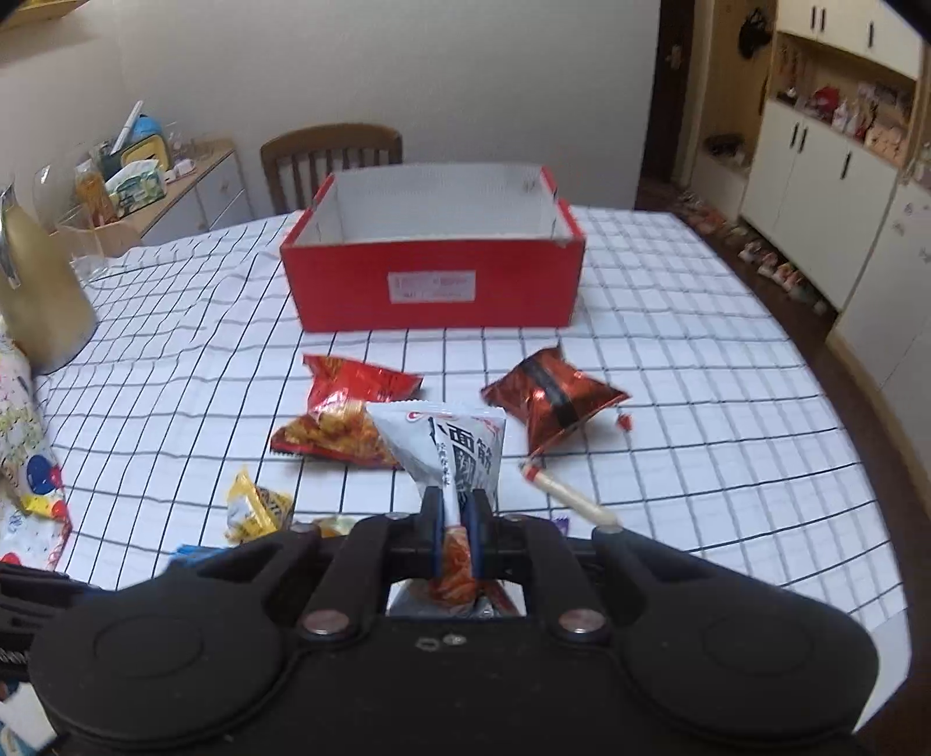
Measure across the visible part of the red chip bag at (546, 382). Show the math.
Real size ≈ 6.6 cm
Endpoints: (530, 356), (576, 429)
Size in pixels = √((576 − 530)² + (429 − 356)²) = 86 px
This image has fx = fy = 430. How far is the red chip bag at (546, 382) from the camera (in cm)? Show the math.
Depth = focal length × real size ÷ size in pixels = 430 × 6.6 ÷ 86 = 33.0 cm
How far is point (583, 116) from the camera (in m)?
1.074
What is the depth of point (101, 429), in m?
0.352
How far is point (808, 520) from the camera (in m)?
0.272
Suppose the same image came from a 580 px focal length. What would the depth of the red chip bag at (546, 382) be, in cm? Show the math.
Depth = focal length × real size ÷ size in pixels = 580 × 6.6 ÷ 86 = 44.5 cm
